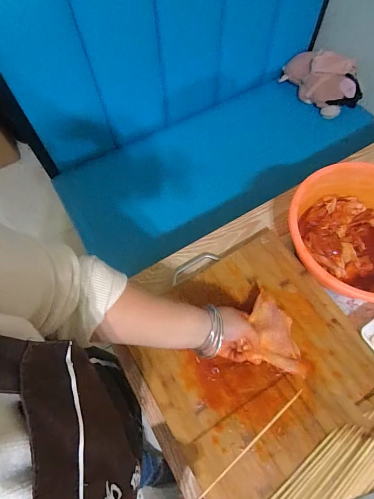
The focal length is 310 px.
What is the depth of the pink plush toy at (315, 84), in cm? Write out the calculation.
Endpoints: (293, 57), (355, 106)
Physical size ~ 28.8 cm
Size in the image = sqrt((355 - 293)**2 + (106 - 57)**2) = 79 px
Depth = focal length * physical size / size in the image = 310 * 28.8 / 79 = 113.0 cm
